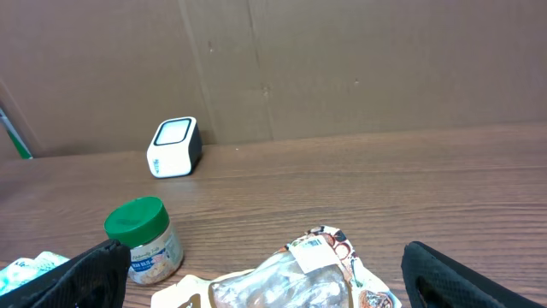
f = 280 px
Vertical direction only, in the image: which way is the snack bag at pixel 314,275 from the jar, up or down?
down
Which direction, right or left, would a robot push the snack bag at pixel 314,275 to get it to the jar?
left
